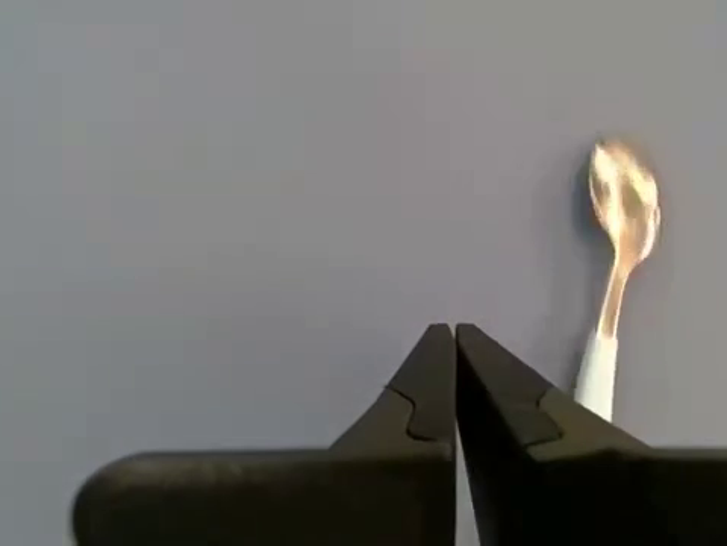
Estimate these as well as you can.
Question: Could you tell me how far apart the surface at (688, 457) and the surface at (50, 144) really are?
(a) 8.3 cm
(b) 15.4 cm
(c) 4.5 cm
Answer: b

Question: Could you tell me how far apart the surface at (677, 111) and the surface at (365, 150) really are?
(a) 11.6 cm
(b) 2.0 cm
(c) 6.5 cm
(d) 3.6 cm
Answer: a

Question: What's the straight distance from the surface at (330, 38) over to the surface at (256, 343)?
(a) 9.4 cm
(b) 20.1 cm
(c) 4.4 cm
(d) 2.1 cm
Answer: a

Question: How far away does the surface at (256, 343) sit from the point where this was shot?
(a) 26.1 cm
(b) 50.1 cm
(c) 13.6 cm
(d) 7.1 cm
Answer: c

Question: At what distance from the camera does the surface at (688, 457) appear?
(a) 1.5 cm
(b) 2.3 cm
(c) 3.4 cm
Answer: c

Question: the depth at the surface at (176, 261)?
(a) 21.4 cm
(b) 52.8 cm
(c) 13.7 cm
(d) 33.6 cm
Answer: c

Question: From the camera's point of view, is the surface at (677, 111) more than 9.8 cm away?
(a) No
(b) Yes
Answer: b

